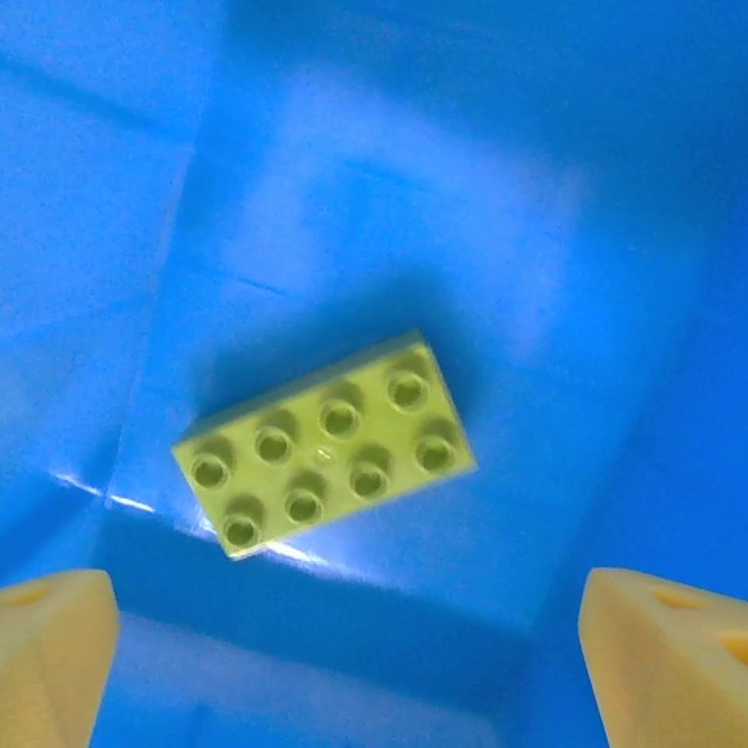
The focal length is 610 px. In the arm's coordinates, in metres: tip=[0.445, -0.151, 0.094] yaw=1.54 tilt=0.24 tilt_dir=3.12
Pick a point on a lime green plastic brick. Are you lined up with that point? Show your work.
Lime green plastic brick: at (363, 432)
Where the gripper would land: (346, 479)
Gap right in the picture ~ 0.004 m
Gap up in the picture ~ 0.011 m
Picture right, in the arm's axes = (cos(yaw), sin(yaw)) = (cos(1.54), sin(1.54)) = (0.031, 1.000)
Picture up, in the arm's axes = (-sin(yaw), cos(yaw)) = (-1.000, 0.031)
Move = gap right * picture right + gap up * picture up = 0.004 * (0.031, 1.000) + 0.011 * (-1.000, 0.031) = (-0.011, 0.004) m
Goal = tip + move = (0.445, -0.151) + (-0.011, 0.004) = (0.434, -0.147) m
Length of the move = sqrt((-0.011)**2 + 0.004**2) = 0.012 m
Lined up (within 0.02 m)? 0.012 < 0.02, so yes
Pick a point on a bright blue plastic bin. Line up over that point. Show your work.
Bright blue plastic bin: at (225, 164)
Where the gripper would land: (346, 479)
Gap right in the picture ~ -0.029 m
Gap up in the picture ~ 0.072 m
Picture right, in the arm's axes = (cos(yaw), sin(yaw)) = (cos(1.54), sin(1.54)) = (0.031, 1.000)
Picture up, in the arm's axes = (-sin(yaw), cos(yaw)) = (-1.000, 0.031)
Move = gap right * picture right + gap up * picture up = -0.029 * (0.031, 1.000) + 0.072 * (-1.000, 0.031) = (-0.073, -0.027) m
Goal = tip + move = (0.445, -0.151) + (-0.073, -0.027) = (0.372, -0.178) m
Length of the move = sqrt((-0.073)**2 + (-0.027)**2) = 0.078 m
Lined up to begin with (within 0.02 m)? 0.078 >= 0.02, so no
